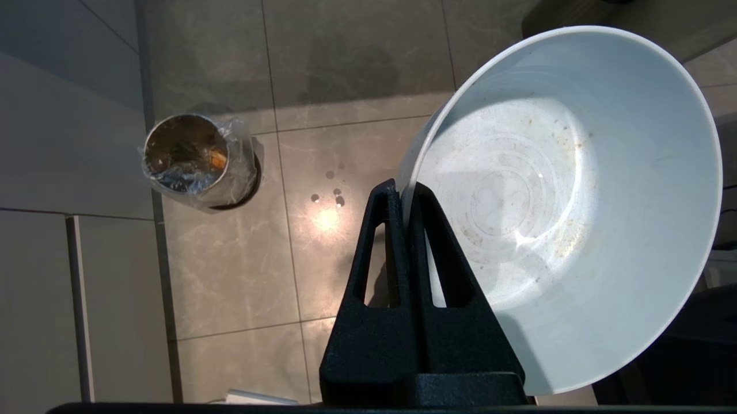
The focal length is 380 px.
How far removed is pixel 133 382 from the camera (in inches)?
32.86

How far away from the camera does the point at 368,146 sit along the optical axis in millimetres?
1195

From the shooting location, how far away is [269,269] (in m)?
1.145

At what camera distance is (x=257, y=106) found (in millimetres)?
1163

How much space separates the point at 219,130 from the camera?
0.845 metres

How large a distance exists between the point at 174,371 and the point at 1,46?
901 mm

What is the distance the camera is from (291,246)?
115.5cm

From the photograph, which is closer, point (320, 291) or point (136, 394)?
point (136, 394)

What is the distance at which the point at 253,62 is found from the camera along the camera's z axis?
45.93 inches

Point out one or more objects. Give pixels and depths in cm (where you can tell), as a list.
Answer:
- empty dish (564, 196)
- trash bin (193, 161): 96.5 cm

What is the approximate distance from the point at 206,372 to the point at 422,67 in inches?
46.14

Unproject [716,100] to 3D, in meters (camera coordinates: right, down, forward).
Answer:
(1.216, -0.394, 1.300)

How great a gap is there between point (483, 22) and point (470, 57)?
13.1 cm

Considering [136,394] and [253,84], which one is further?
[253,84]

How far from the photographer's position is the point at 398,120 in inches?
47.61

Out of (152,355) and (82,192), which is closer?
(82,192)

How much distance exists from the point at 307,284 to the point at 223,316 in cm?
26.9

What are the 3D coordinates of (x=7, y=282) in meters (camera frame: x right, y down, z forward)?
(-0.544, 0.105, 0.554)
